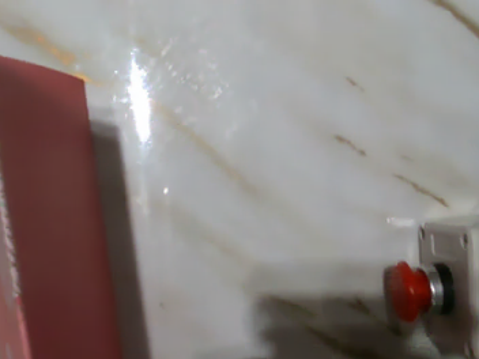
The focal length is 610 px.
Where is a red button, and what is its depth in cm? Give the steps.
Pixel: (408, 287)
Opposite edges: (396, 265), (420, 313)
Size in pixels = sqrt((420 - 396)^2 + (313 - 265)^2) = 54 px
Physical size: about 2.8 cm
Distance from the camera = focal length * physical size / size in pixels = 610 * 2.8 / 54 = 31.6 cm
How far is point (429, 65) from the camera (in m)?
0.366
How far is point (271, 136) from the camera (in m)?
0.368
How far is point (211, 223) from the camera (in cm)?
37.3
